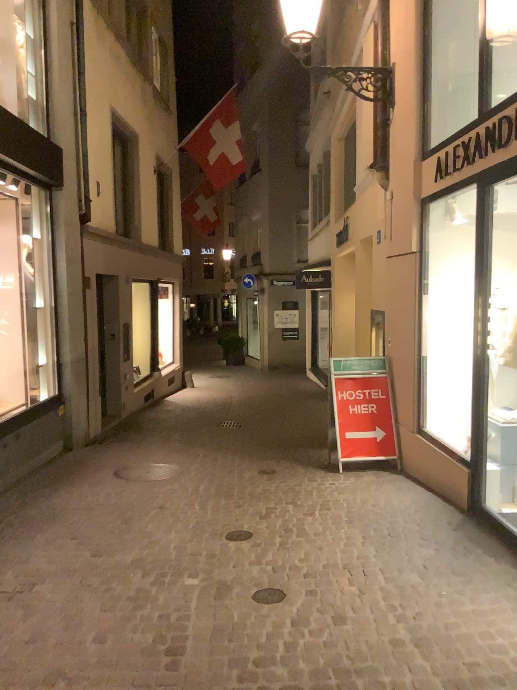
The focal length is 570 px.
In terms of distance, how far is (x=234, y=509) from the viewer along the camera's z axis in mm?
4688

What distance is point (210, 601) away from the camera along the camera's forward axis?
3174mm

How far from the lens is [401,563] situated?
11.7 ft

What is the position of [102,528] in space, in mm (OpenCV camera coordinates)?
(-1162, 1428, 4289)

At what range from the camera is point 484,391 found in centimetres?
413

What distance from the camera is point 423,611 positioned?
2988 mm

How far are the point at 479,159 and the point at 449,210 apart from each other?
0.48 meters

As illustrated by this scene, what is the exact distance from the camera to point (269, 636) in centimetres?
280

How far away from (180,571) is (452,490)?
7.25ft

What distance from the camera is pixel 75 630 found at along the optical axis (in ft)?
9.42

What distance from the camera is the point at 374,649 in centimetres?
267

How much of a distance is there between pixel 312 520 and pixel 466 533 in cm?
111

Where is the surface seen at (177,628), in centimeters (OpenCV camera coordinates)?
(-40, 147, 290)

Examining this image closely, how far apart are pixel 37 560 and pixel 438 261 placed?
365 centimetres

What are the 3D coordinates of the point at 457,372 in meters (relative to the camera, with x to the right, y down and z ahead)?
(1.54, 0.27, 4.40)

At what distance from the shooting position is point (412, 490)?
16.3 ft
